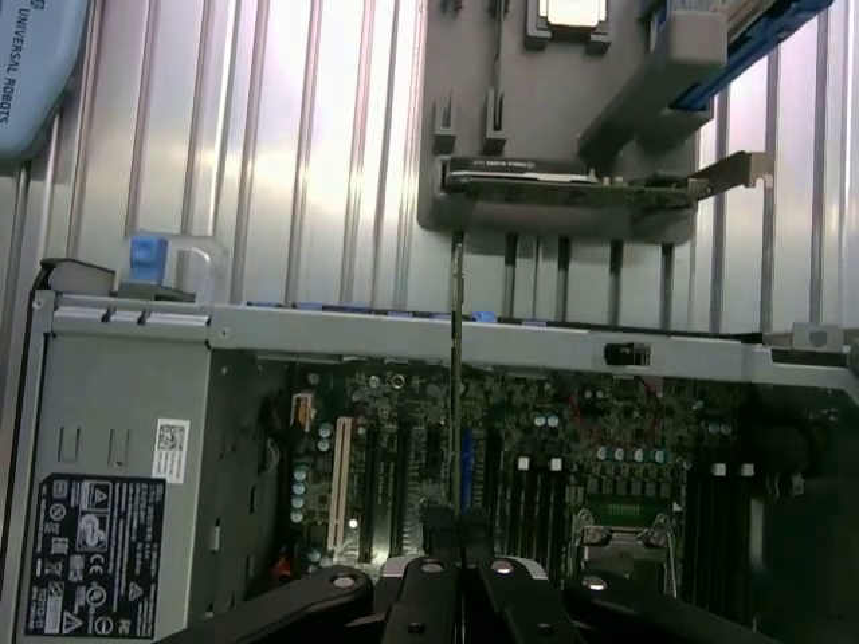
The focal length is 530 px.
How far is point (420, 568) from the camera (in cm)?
10.9
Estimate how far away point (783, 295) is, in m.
0.402
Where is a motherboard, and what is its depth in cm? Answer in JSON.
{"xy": [597, 470], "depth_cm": 36.8}
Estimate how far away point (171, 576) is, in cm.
21.2
